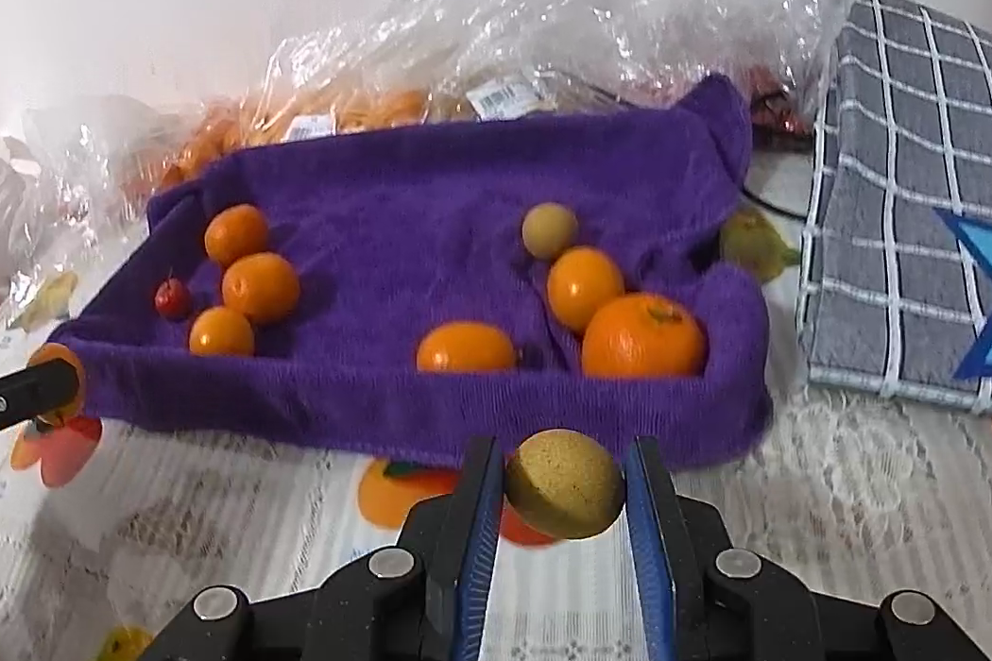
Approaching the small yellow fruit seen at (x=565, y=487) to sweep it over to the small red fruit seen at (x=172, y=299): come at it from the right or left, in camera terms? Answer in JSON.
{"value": "right"}
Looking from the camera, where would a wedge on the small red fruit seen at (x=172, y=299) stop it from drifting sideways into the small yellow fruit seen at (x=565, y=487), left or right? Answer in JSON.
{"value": "right"}
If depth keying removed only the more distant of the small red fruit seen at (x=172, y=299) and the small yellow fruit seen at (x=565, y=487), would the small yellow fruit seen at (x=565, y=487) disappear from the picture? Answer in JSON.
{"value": "no"}
